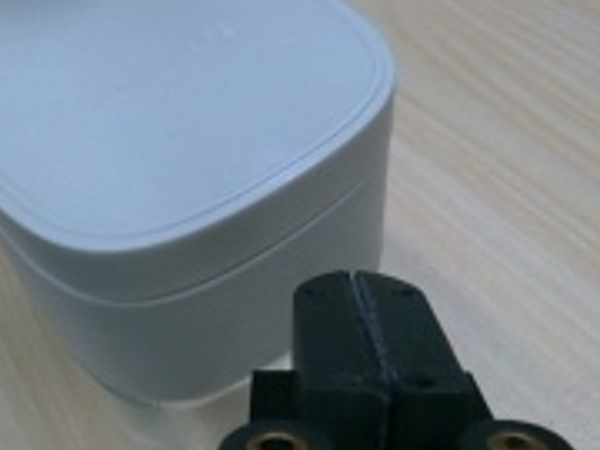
Q1. How far is the spot at pixel (491,378) to the spot at pixel (405,421)?
(A) 147 millimeters (B) 241 millimeters (C) 645 millimeters (D) 394 millimeters
A1. (A) 147 millimeters

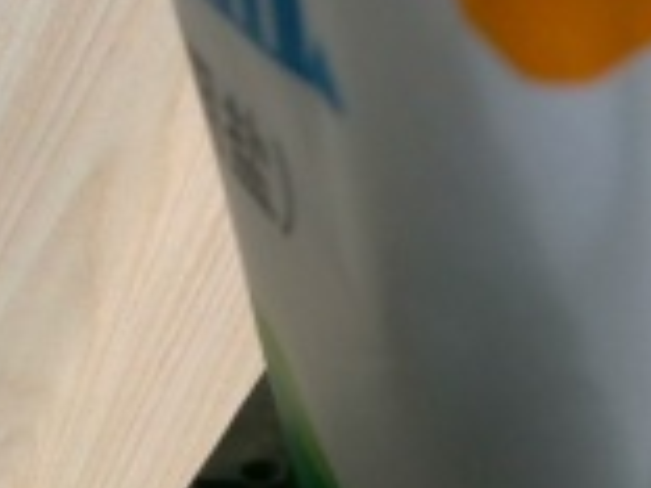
Q2. How far is the spot at pixel (131,264) to the spot at pixel (27,72)?
(A) 176 millimeters (B) 65 millimeters (C) 107 millimeters (D) 40 millimeters
A2. (B) 65 millimeters

